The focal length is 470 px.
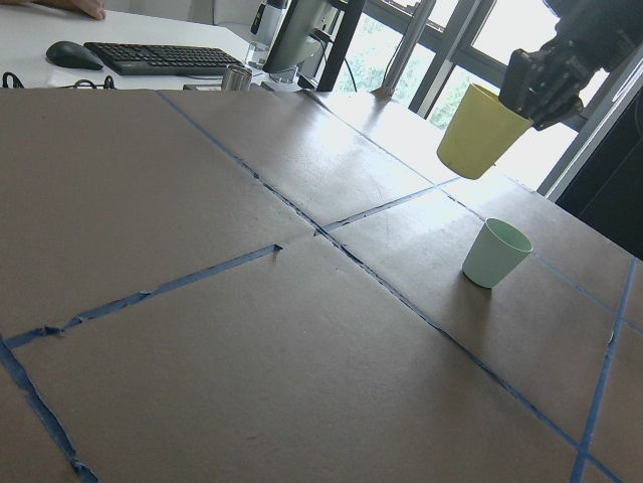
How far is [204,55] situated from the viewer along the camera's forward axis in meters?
1.259

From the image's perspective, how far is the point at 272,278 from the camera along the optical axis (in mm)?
519

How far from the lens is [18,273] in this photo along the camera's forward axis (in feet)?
1.293

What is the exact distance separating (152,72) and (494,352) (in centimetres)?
93.3

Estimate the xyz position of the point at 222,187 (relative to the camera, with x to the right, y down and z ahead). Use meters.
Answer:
(-0.133, -0.076, 0.626)

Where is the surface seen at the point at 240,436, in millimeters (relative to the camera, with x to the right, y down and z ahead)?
(-62, 146, 356)

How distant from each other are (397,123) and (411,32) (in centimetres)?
24.8

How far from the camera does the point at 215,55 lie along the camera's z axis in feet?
4.245

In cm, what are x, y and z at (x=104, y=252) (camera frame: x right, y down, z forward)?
(-21.0, 0.8, 45.2)

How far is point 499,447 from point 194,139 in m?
0.567

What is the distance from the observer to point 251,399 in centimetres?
38.6

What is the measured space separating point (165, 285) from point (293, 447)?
0.194m

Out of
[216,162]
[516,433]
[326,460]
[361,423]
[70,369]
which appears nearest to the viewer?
[70,369]

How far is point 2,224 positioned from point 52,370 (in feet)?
0.565

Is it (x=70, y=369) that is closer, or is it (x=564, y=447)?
(x=70, y=369)

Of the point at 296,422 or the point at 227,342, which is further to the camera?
the point at 227,342

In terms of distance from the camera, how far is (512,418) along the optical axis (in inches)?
19.37

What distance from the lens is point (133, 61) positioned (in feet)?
3.398

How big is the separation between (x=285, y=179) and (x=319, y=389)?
0.377 m

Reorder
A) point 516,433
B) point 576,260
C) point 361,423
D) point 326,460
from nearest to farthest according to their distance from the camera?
1. point 326,460
2. point 361,423
3. point 516,433
4. point 576,260

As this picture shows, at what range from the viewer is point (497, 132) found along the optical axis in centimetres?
48.7

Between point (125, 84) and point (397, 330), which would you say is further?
point (125, 84)

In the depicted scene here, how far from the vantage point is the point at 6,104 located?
23.00 inches
